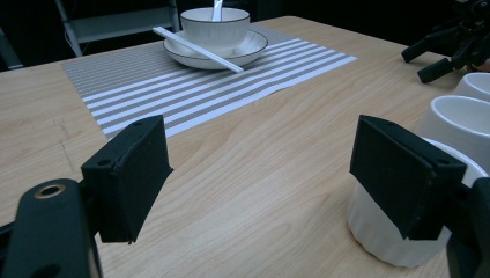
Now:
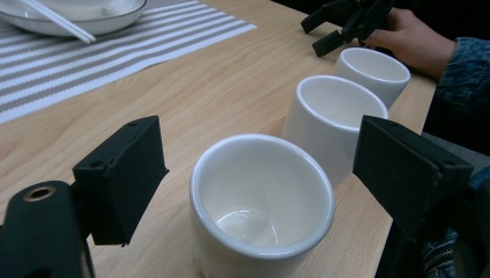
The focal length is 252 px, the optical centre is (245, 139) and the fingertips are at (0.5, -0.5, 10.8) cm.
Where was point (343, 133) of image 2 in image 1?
[483, 139]
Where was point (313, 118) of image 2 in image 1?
[454, 127]
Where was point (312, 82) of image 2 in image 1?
[445, 101]
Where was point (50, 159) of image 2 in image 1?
[226, 153]
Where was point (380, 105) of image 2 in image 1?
out of view
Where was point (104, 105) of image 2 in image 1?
[251, 119]
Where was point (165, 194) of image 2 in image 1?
[313, 185]
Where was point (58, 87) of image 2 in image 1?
[215, 105]
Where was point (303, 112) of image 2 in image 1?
[441, 124]
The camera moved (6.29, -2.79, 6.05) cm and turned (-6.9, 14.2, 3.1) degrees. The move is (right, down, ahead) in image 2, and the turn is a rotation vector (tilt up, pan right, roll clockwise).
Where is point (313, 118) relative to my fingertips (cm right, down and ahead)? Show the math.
In image 1: (454, 127)
Lens distortion: small
Without the rotation = (454, 127) rotated by (6.9, -14.2, -3.1) degrees = (366, 92)
Parallax in x = 366 − 313 = 53 px
Pixels from centre = 366 − 245 = 121 px
Depth = (focal length × move right − pixels from centre × move ahead) ÷ parallax = (252 × 6.29 − 121 × 6.05) ÷ 53 = (1585.08 − 732.05) ÷ 53 = 853.03 ÷ 53 = 16.1 cm
Right of the camera = (x − centre x) × depth ÷ focal length = (313 − 245) × 16.1 ÷ 252 = 4.3 cm
Down from the camera = (y − centre y) × depth ÷ focal length = (118 − 139) × 16.1 ÷ 252 = -1.3 cm
From the fingertips = (right, down, depth) − fingertips = (4.3, -1.3, 16.1) − (0.5, -0.5, 10.8) = (3.8, -0.8, 5.3) cm
Would closing now pinch that exact spot? no
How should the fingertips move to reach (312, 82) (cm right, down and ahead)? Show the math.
In image 1: (445, 101)
Lens distortion: small
Without the rotation = (445, 101) rotated by (6.9, -14.2, -3.1) degrees = (359, 69)
Parallax in x = 359 − 312 = 47 px
Pixels from centre = 359 − 245 = 114 px
Depth = (focal length × move right − pixels from centre × move ahead) ÷ parallax = (252 × 6.29 − 114 × 6.05) ÷ 47 = (1585.08 − 689.7) ÷ 47 = 895.38 ÷ 47 = 19.1 cm
Right of the camera = (x − centre x) × depth ÷ focal length = (312 − 245) × 19.1 ÷ 252 = 5.1 cm
Down from the camera = (y − centre y) × depth ÷ focal length = (82 − 139) × 19.1 ÷ 252 = -4.3 cm
From the fingertips = (right, down, depth) − fingertips = (5.1, -4.3, 19.1) − (0.5, -0.5, 10.8) = (4.6, -3.8, 8.3) cm
Would closing now pinch that exact spot? no
